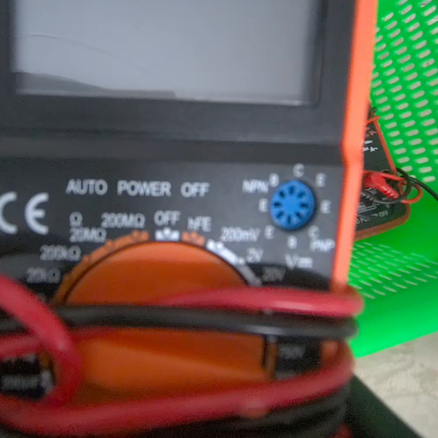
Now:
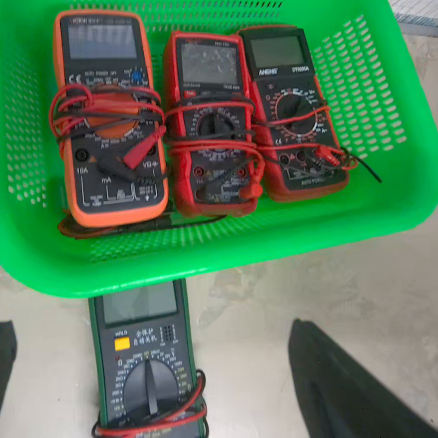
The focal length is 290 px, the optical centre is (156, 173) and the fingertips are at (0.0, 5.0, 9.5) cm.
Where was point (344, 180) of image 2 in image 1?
[404, 215]
